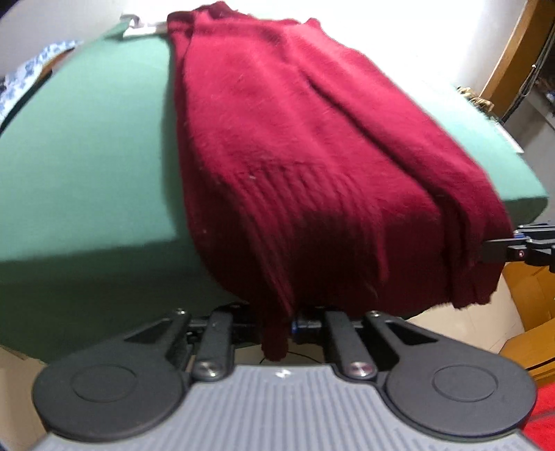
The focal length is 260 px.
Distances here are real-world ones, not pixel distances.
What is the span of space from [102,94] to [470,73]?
1462 mm

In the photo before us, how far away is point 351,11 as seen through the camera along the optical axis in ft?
2.00

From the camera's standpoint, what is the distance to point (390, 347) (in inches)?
2.73

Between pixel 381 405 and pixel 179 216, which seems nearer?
pixel 381 405

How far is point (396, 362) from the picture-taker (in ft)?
0.20

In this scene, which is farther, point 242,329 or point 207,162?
point 207,162

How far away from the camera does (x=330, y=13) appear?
0.61m

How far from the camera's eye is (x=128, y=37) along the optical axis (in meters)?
0.31

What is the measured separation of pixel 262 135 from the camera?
131mm

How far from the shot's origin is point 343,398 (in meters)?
0.05

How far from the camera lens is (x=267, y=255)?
102mm

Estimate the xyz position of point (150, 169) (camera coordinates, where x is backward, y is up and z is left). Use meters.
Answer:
(-0.142, 0.037, 0.085)

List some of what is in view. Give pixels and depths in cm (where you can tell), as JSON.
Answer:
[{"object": "dark red knitted sweater", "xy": [295, 139]}, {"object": "green table", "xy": [87, 139], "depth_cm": 15.2}]

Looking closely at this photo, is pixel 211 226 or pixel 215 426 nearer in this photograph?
pixel 215 426

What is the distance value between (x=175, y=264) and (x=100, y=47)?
484 mm

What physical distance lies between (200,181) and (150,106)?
0.13 meters

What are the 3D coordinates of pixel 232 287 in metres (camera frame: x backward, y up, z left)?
(-0.113, -0.026, 0.024)

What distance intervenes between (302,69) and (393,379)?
0.839 ft
